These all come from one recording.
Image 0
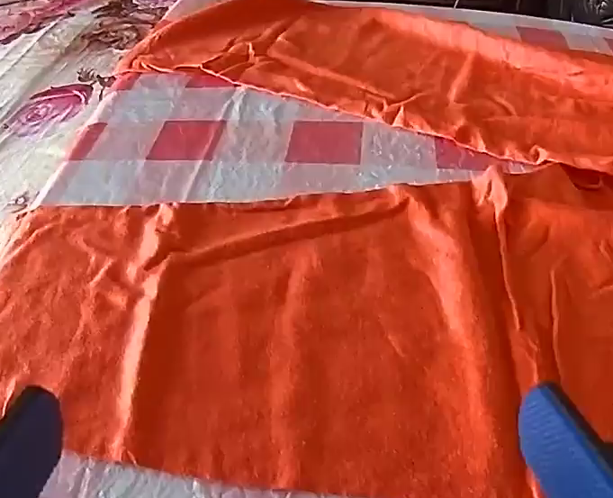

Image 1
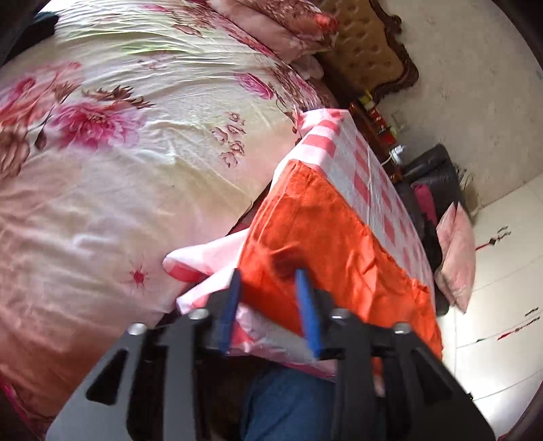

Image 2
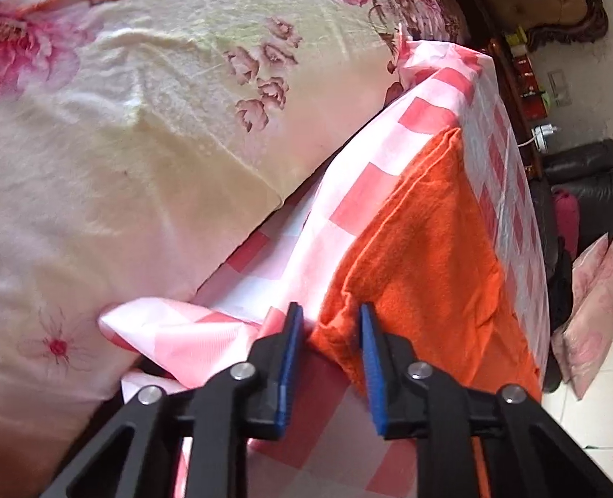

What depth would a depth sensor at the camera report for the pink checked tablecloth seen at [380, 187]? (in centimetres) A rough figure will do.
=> 17cm
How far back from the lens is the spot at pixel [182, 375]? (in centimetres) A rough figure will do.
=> 14cm
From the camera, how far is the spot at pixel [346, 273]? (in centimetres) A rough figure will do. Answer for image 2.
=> 14cm
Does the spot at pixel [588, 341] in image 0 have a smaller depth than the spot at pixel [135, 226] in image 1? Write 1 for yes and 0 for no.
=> 0
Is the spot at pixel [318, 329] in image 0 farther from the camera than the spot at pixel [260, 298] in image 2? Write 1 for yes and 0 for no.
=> 1
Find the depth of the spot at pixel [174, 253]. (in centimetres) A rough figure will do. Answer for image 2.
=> 21cm
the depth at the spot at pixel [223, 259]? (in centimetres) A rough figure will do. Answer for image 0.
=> 36cm
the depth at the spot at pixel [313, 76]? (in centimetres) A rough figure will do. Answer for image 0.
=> 51cm
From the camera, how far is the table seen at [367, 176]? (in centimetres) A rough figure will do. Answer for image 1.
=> 40cm
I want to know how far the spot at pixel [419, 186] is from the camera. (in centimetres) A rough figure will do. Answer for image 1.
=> 107cm
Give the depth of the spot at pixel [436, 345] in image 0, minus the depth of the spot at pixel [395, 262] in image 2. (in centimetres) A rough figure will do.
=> 16cm
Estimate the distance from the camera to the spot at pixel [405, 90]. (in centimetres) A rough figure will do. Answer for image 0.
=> 49cm
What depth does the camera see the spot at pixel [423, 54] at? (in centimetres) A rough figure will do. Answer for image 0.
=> 53cm
